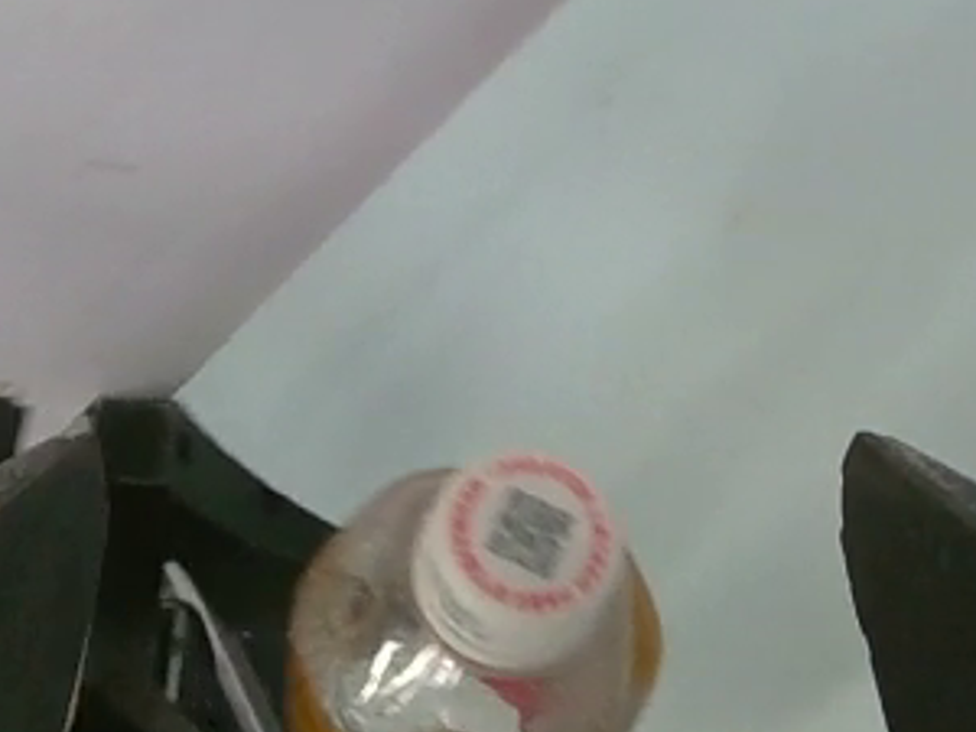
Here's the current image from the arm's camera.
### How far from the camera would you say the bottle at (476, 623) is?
Around 19.7 centimeters.

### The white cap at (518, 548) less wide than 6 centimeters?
Yep.

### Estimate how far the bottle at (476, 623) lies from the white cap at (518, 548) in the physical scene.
Around 1.4 centimeters.

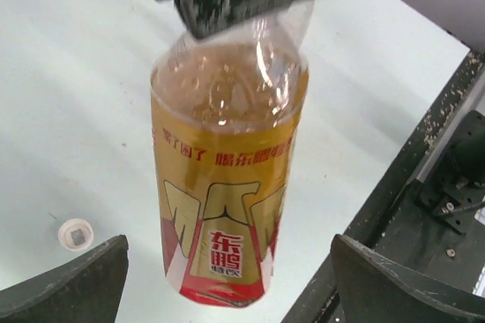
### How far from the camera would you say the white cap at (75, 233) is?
Around 33.4 centimeters.

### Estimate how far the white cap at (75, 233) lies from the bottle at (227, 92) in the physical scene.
Around 27.3 centimeters.

